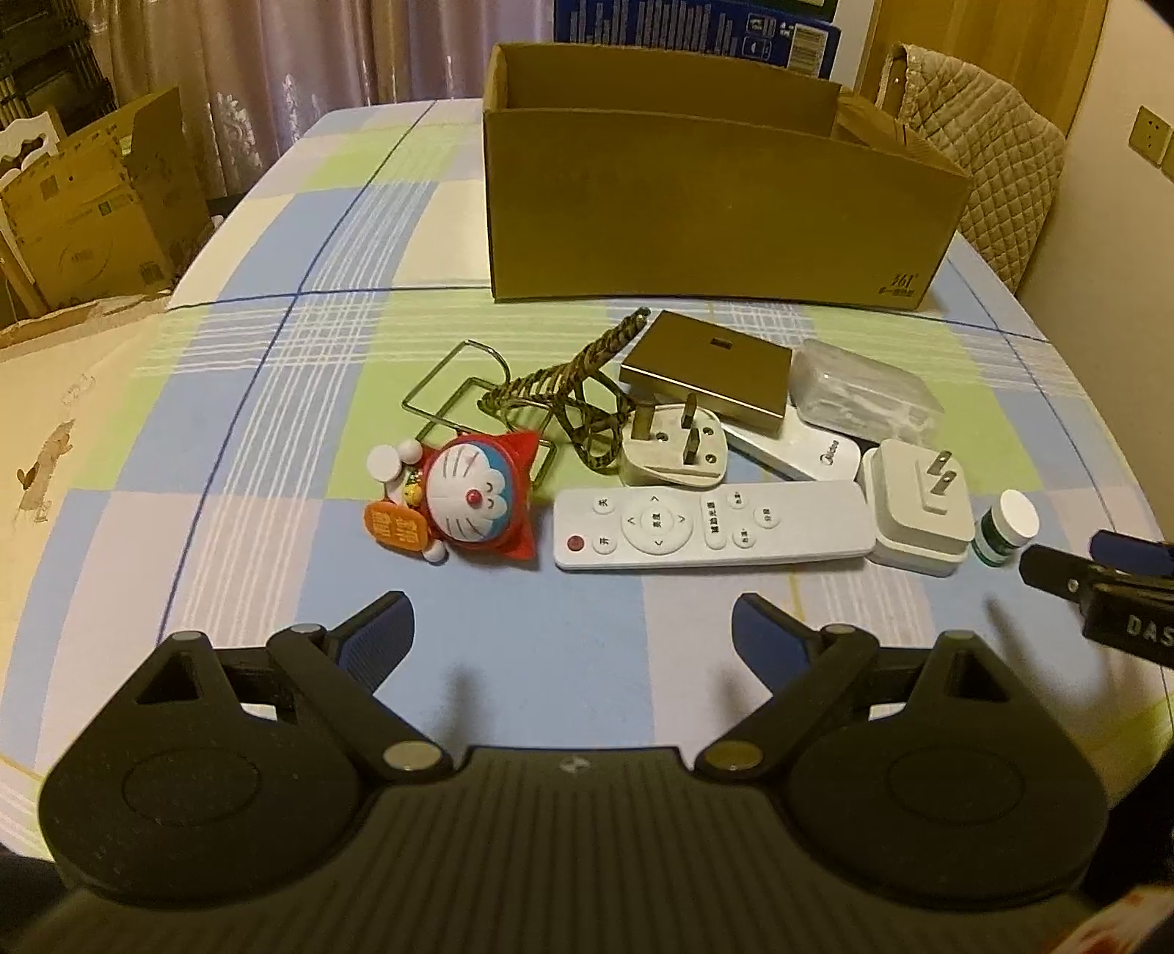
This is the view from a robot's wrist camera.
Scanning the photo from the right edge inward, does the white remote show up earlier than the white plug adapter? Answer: no
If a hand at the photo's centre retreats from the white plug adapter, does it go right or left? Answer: left
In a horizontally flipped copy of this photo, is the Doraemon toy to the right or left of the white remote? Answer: right
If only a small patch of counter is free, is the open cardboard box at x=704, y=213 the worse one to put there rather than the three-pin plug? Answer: yes
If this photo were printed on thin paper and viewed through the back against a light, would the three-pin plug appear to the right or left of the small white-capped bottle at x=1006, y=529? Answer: right
